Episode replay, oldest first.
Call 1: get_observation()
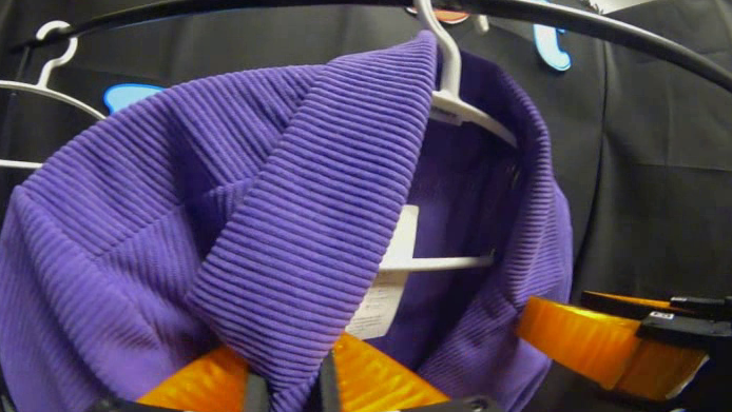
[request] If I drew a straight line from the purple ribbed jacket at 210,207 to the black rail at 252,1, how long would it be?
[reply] Between the purple ribbed jacket at 210,207 and the black rail at 252,1, the distance is 0.161 m.
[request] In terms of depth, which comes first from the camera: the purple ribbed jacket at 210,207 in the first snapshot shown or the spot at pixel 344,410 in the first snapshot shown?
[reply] Of the two, the purple ribbed jacket at 210,207 in the first snapshot shown and the spot at pixel 344,410 in the first snapshot shown, the one nearest the camera is the spot at pixel 344,410 in the first snapshot shown.
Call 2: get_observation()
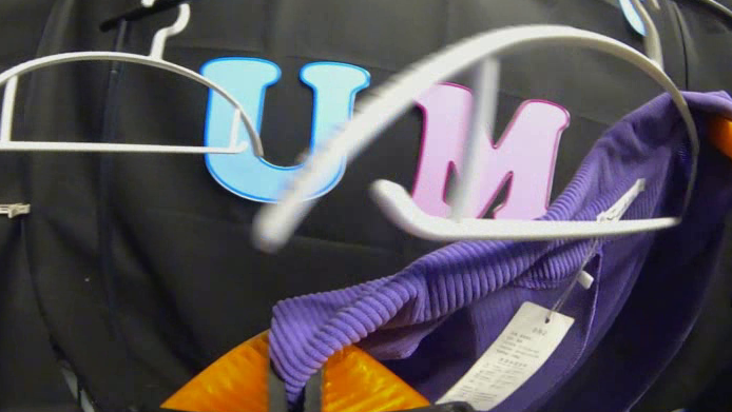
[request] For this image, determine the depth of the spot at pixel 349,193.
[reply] The spot at pixel 349,193 sits 0.597 m from the camera.
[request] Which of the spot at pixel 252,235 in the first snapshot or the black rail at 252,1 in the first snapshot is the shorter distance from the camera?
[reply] In the comparison between the spot at pixel 252,235 in the first snapshot and the black rail at 252,1 in the first snapshot, the closer to the camera is the spot at pixel 252,235 in the first snapshot.
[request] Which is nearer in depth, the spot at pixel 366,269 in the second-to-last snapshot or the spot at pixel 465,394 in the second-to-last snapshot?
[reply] Looking at the spot at pixel 366,269 in the second-to-last snapshot and the spot at pixel 465,394 in the second-to-last snapshot, what sits nearer the lens is the spot at pixel 366,269 in the second-to-last snapshot.
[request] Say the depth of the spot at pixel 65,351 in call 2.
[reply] Seen from the camera, the spot at pixel 65,351 in call 2 lies at a depth of 0.537 m.
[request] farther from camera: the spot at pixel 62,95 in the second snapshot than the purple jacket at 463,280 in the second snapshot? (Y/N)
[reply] Y
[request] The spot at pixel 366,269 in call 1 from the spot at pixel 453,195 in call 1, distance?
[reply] The spot at pixel 366,269 in call 1 and the spot at pixel 453,195 in call 1 are 0.107 m apart.
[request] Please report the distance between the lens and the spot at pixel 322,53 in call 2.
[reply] Seen from the camera, the spot at pixel 322,53 in call 2 lies at a depth of 0.554 m.
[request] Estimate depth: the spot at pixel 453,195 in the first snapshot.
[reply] The camera's distance to the spot at pixel 453,195 in the first snapshot comes out to 0.192 m.
